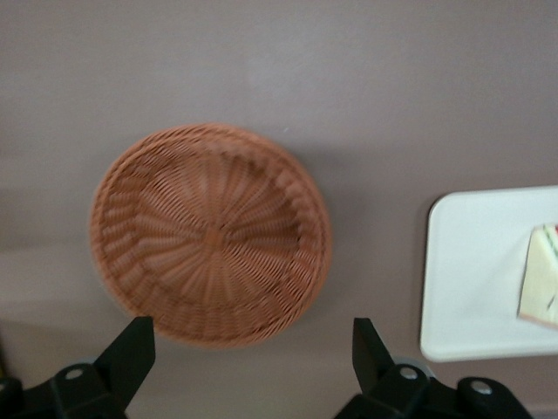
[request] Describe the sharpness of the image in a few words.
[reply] Slightly soft and blurry.
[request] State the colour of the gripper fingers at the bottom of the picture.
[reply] The gripper fingers are black.
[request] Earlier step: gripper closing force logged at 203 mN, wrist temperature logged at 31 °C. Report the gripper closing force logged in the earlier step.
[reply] The gripper closing force was logged at 203 mN.
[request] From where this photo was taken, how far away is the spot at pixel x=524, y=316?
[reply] About 20.0 inches
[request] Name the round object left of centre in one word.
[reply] Basket
